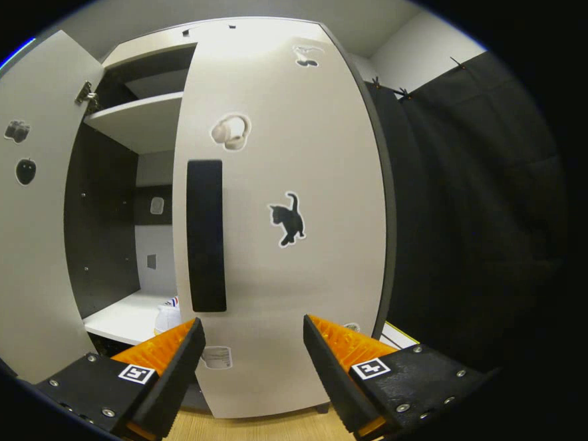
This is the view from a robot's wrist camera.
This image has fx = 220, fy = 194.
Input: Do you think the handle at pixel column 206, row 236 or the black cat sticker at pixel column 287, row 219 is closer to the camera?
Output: The handle is closer.
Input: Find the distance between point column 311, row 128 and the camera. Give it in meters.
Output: About 0.229 m.
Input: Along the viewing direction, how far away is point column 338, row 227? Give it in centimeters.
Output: About 23.0 cm.
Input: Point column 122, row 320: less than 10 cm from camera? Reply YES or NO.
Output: NO
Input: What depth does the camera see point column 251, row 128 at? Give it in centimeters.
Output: Around 20.7 cm.
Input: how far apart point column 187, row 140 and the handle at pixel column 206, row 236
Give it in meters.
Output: Around 0.122 m.
